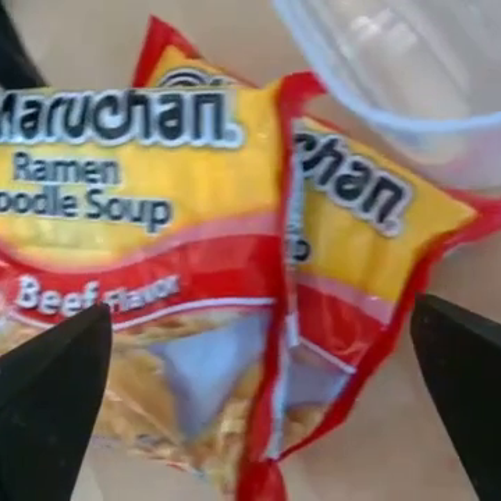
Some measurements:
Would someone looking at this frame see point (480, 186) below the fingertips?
No
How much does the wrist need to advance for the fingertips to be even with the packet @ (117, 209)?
Around 0.8 in
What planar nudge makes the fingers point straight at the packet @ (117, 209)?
Left by 1.4 in and up by 0.9 in
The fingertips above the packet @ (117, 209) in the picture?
No
